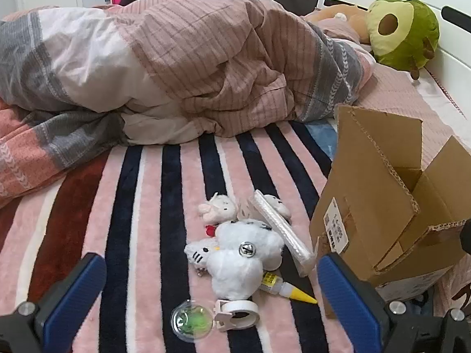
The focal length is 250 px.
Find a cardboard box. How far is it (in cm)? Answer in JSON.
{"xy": [394, 218], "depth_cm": 14.4}
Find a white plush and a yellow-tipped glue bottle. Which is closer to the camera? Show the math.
White plush: pixel (218, 209), depth ≈ 32.6 cm
Yellow-tipped glue bottle: pixel (273, 283), depth ≈ 25.6 cm
Compare the depths: 25.6 < 32.6
Answer: yellow-tipped glue bottle
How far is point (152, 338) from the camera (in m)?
0.221
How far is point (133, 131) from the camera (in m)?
0.449
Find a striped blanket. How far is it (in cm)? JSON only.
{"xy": [127, 206], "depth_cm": 35.0}
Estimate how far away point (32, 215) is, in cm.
32.2
